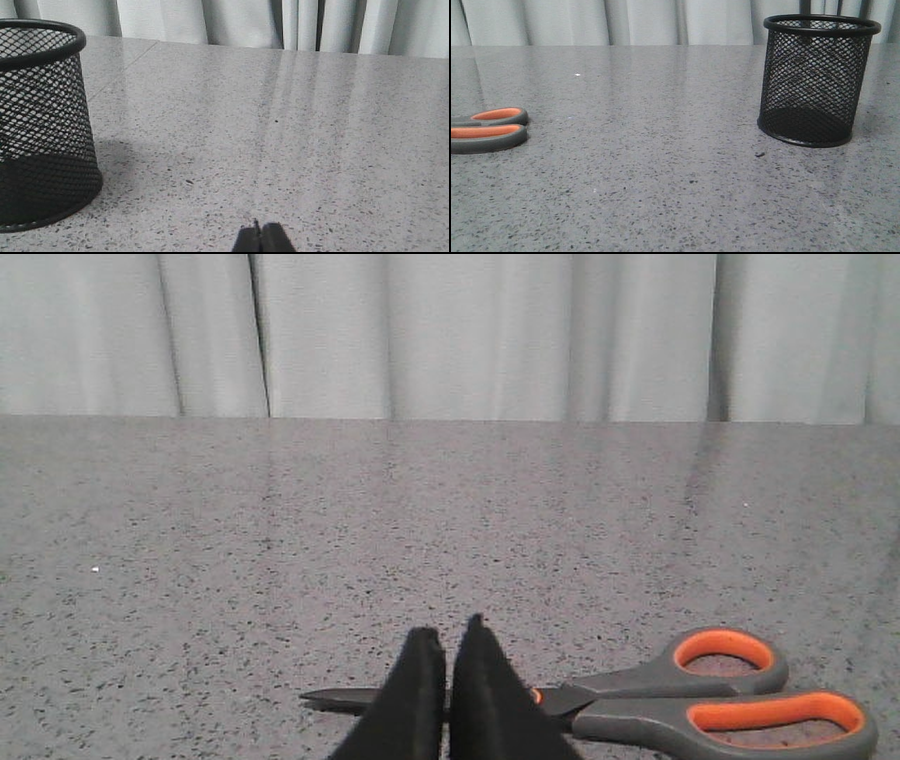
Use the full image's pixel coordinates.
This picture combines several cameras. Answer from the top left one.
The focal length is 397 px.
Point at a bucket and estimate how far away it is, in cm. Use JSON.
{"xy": [39, 123], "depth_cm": 20.3}
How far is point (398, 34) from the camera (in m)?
0.611
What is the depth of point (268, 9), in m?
0.610
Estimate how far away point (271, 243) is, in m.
0.099
